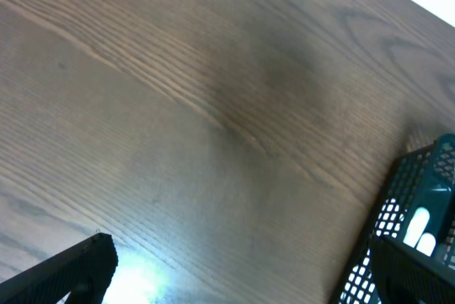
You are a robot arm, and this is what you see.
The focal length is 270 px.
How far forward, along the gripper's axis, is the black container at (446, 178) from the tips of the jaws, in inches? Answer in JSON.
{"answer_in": 10.3}

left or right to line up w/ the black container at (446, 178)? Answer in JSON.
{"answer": "right"}

